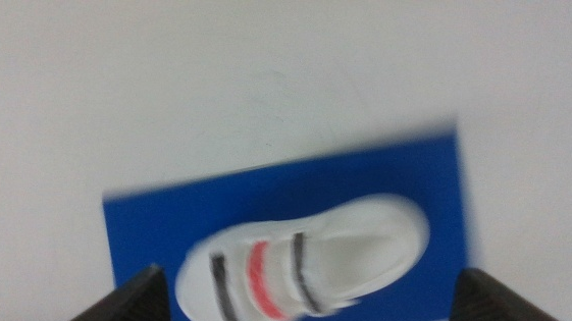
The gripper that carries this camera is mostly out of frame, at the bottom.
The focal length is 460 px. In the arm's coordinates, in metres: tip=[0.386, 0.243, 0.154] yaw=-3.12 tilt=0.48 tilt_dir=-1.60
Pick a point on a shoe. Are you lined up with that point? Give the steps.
Shoe: pixel (303, 266)
Spot straight below the gripper: (289, 279)
Gap right in the image ≈ 0.006 m
Gap up in the image ≈ 0.007 m
Image right, in the arm's axes = (cos(yaw), sin(yaw)) = (cos(-3.12), sin(-3.12)) = (-1.000, -0.022)
Image up, in the arm's axes = (-sin(yaw), cos(yaw)) = (0.022, -1.000)
Move = gap right × image right + gap up × image up = 0.006 × (-1.000, -0.022) + 0.007 × (0.022, -1.000) = (-0.006, -0.007) m
New position = tip + move = (0.386, 0.243) + (-0.006, -0.007) = (0.380, 0.236) m
Distance to move = √((-0.006)² + (-0.007)²) = 0.009 m
Lined up (within 0.02 m)? 0.009 < 0.02, so yes
